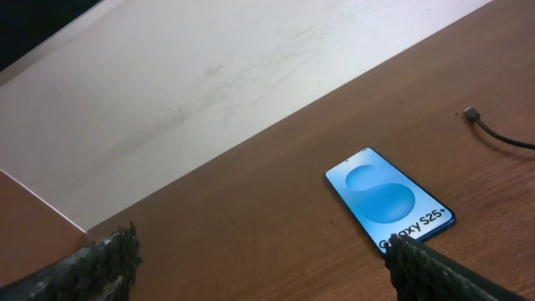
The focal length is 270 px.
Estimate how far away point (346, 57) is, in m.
0.59
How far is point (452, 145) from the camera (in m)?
0.32
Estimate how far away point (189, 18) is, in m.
0.53
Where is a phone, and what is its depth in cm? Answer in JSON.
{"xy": [393, 206], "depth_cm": 28.4}
